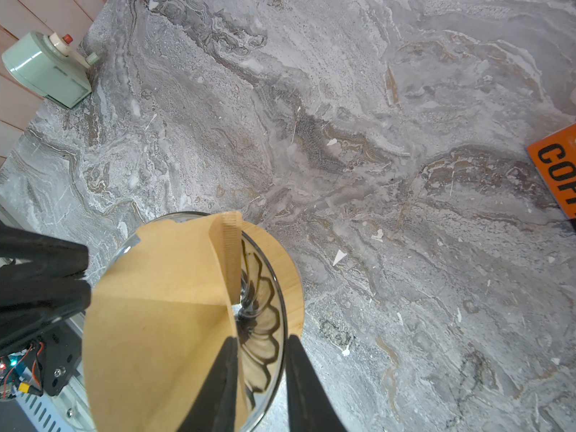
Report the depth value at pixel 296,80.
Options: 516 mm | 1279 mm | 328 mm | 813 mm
328 mm

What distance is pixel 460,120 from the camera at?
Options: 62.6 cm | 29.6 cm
29.6 cm

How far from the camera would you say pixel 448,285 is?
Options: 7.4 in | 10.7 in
10.7 in

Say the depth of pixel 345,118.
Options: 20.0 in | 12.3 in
12.3 in

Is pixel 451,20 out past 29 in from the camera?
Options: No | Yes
No

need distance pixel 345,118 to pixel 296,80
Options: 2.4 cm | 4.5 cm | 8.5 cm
8.5 cm

